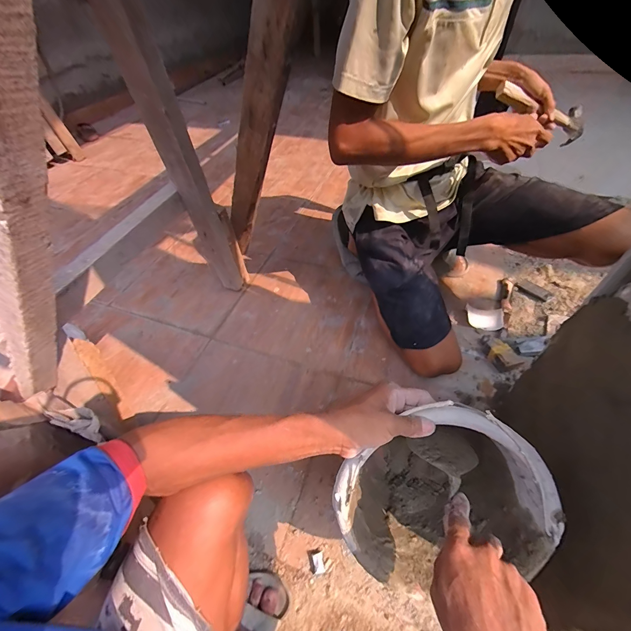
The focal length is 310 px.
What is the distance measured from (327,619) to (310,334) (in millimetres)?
580

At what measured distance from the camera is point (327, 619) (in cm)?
52.3

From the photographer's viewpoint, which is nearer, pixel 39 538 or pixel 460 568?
pixel 39 538

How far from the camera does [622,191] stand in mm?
1092

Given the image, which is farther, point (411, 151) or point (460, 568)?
point (411, 151)

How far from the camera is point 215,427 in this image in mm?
334

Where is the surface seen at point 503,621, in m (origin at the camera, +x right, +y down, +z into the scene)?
(0.149, 0.243, 0.243)

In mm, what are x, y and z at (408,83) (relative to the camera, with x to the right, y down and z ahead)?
(163, -408, 538)

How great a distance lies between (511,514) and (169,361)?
2.582 feet

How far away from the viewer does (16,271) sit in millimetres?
265

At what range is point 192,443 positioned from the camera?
32.6 cm

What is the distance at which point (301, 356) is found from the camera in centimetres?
81.8

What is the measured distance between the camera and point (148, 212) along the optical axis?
60.9cm

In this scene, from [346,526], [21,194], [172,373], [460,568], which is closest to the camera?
[21,194]

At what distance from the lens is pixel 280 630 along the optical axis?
0.526 meters

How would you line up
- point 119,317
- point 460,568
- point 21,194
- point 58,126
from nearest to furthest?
point 21,194
point 460,568
point 119,317
point 58,126

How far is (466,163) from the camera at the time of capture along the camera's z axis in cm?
74.9

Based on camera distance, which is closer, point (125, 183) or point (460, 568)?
point (460, 568)

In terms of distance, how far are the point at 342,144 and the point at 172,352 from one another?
67.1cm

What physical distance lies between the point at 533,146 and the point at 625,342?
425 millimetres

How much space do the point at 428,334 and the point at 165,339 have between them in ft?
2.314

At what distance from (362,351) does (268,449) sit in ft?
1.723

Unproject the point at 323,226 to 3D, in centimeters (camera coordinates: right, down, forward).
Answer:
(3.3, -34.9, 119.8)
